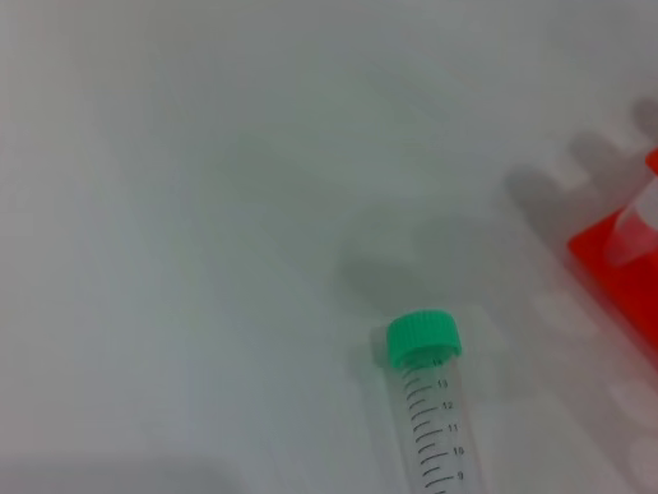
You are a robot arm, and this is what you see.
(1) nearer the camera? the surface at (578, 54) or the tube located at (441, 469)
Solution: The tube located at (441, 469).
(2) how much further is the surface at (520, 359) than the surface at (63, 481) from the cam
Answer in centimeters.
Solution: ~5.2 cm.
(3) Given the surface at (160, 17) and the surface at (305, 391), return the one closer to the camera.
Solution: The surface at (305, 391).
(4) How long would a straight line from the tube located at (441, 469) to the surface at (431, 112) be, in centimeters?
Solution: ~13.6 cm.
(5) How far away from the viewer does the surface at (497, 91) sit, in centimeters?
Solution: ~30.0 cm.
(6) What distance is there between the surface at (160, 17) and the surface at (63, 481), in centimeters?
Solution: ~16.4 cm.
